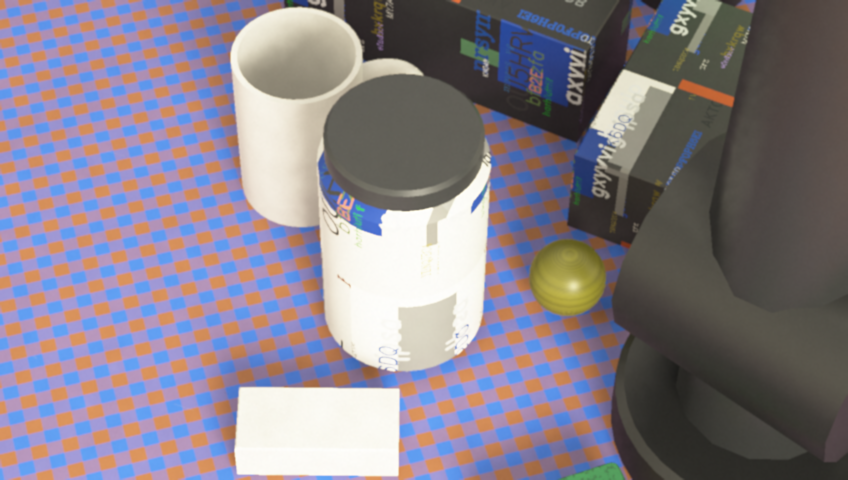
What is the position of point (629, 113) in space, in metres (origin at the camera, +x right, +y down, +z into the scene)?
(0.107, -0.066, 1.087)

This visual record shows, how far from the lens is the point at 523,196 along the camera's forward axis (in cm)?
113.0

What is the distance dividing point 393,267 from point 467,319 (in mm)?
75

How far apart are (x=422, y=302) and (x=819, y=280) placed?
0.695 feet

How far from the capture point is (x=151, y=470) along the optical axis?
1.022m

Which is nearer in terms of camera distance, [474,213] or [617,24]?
[474,213]

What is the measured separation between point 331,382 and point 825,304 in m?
0.277

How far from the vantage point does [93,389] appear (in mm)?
1050

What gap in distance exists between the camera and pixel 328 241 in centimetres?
100.3

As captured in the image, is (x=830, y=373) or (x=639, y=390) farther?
(x=639, y=390)

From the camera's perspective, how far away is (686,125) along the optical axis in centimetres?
108.2

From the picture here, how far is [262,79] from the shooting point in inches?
43.49

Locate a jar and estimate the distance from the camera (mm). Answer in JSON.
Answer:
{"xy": [403, 221], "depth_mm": 958}

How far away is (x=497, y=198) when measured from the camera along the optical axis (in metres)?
1.129

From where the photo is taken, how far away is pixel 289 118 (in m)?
1.046

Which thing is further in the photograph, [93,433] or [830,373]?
[93,433]

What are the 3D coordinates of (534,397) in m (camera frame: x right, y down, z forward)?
(0.056, 0.080, 1.050)

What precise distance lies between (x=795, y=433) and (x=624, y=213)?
0.202 m

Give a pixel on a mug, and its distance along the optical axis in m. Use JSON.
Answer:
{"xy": [287, 127], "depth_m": 1.051}
